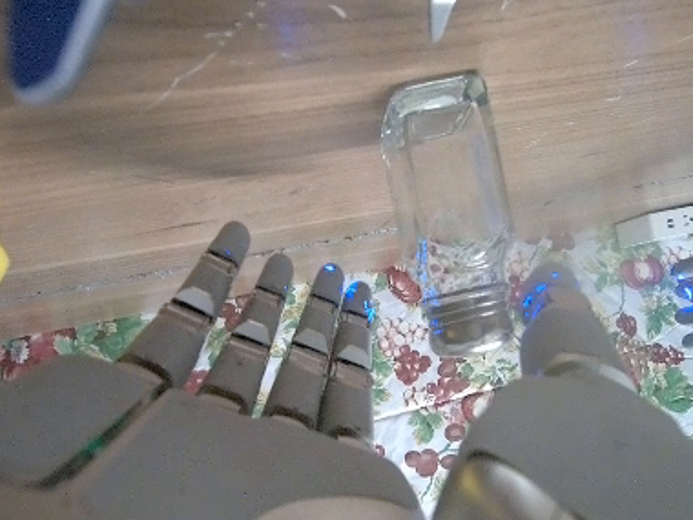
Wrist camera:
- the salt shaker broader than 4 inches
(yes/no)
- no
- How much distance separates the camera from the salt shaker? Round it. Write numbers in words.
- six inches
